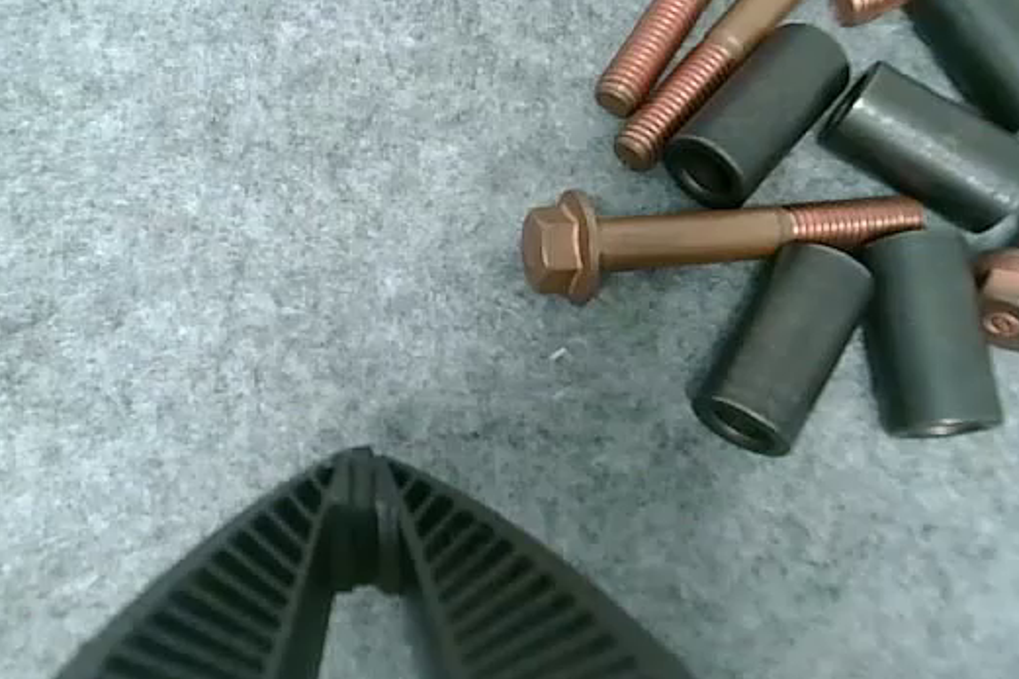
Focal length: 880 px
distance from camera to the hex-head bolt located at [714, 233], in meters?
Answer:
0.158m.
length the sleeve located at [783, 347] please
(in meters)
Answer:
0.037m.
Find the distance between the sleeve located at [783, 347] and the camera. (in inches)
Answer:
5.8in.
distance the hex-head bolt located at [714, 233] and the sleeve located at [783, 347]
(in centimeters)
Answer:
2.4cm.
